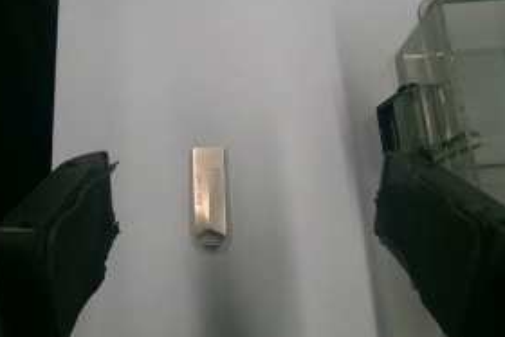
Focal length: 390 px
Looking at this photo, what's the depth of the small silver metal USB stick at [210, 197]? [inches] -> In camera coordinates, the small silver metal USB stick at [210, 197] has a depth of 5.9 inches.
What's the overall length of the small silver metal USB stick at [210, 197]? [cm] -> The physical length of the small silver metal USB stick at [210, 197] comes to roughly 3.7 centimetres.
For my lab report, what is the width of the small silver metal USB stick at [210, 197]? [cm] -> The physical width of the small silver metal USB stick at [210, 197] comes out to 1.2 centimetres.
